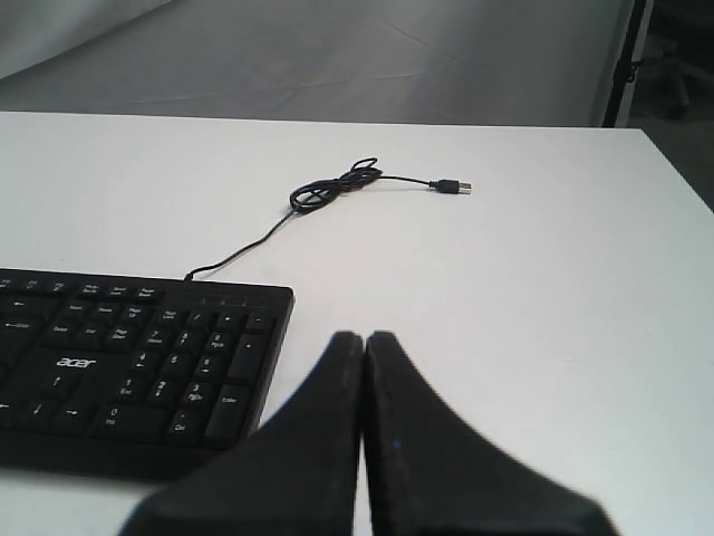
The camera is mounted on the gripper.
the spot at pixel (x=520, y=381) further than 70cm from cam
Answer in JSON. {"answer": false}
